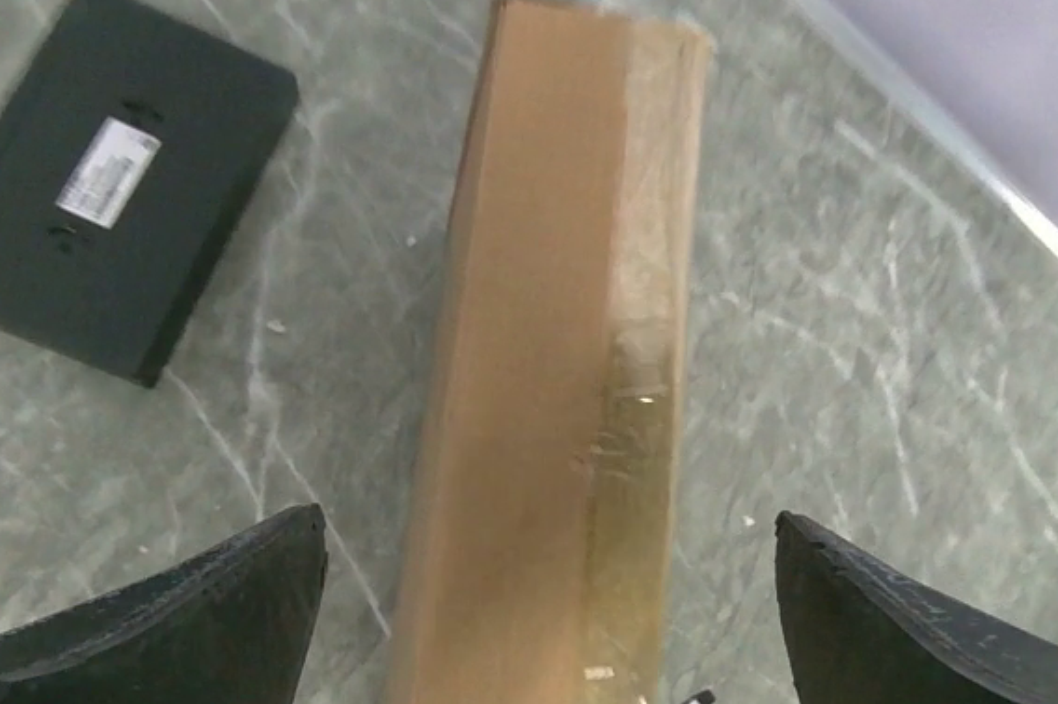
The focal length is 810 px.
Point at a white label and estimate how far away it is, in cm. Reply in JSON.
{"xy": [120, 155], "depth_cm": 34.6}
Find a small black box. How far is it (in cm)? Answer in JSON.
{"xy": [75, 239], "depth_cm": 33.7}
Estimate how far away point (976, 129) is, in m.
0.49
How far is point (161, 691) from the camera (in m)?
0.09
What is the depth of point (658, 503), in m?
0.21
